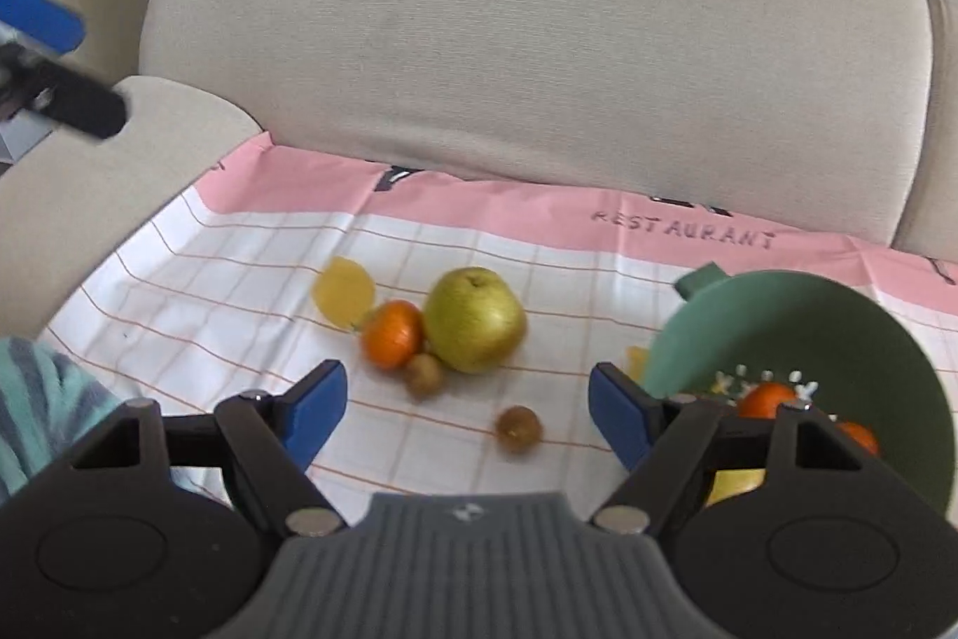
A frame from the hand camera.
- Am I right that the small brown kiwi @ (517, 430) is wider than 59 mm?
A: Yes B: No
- B
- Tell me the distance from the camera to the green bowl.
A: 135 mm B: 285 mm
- B
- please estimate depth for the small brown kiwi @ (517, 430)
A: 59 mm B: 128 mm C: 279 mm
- C
